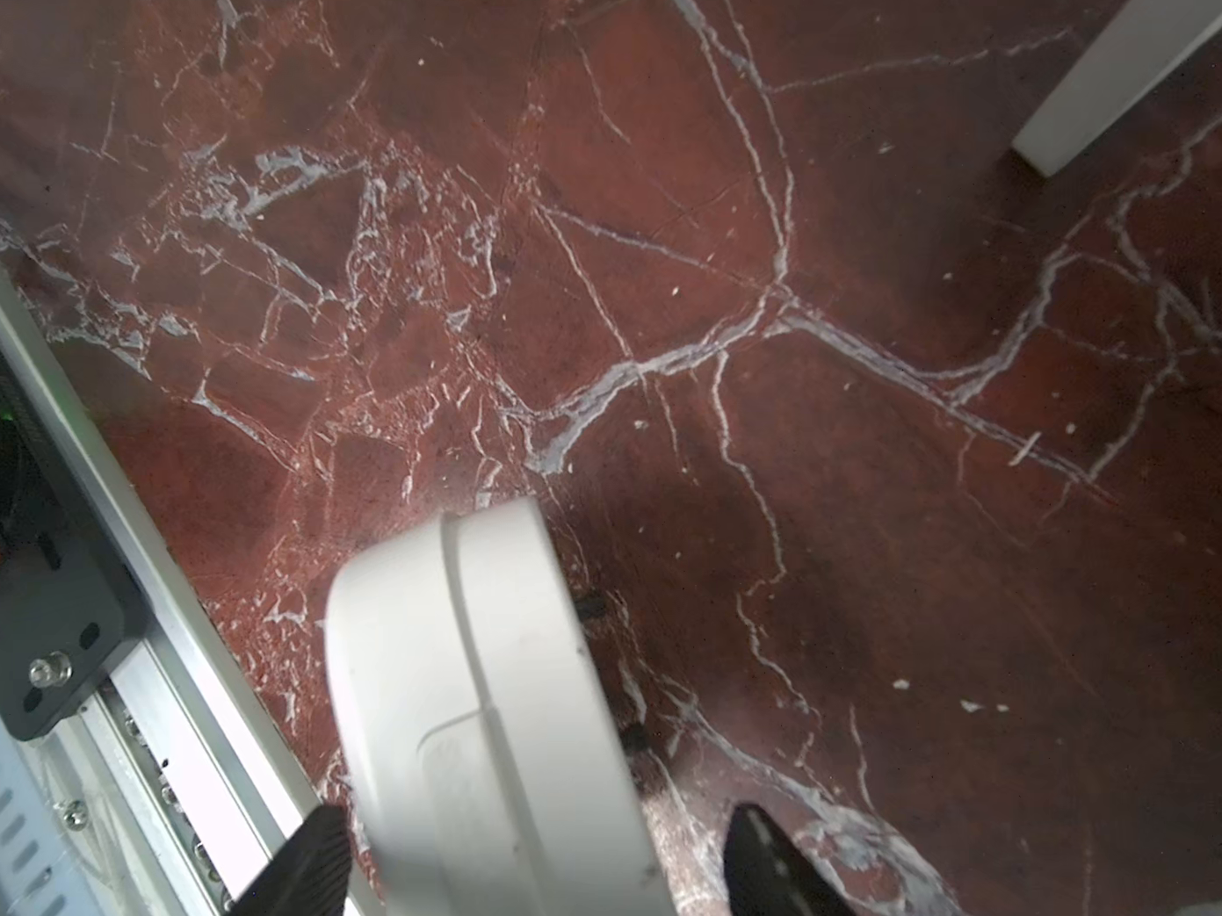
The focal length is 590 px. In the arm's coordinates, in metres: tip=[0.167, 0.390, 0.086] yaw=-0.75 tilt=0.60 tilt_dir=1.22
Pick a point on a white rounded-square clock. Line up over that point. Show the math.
White rounded-square clock: at (491, 709)
Spot straight below the gripper: (536, 835)
Offset right in the picture ≈ -0.003 m
Offset up in the picture ≈ 0.022 m
Picture right, in the arm's axes = (cos(yaw), sin(yaw)) = (cos(-0.75), sin(-0.75)) = (0.732, -0.682)
Picture up, in the arm's axes = (-sin(yaw), cos(yaw)) = (0.682, 0.732)
Move = offset right * picture right + offset up * picture up = -0.003 * (0.732, -0.682) + 0.022 * (0.682, 0.732) = (0.013, 0.018) m
Goal = tip + move = (0.167, 0.390) + (0.013, 0.018) = (0.180, 0.408) m
Length of the move = sqrt(0.013^2 + 0.018^2) = 0.022 m
Lined up already (within 0.02 m)? 0.022 >= 0.02, so no
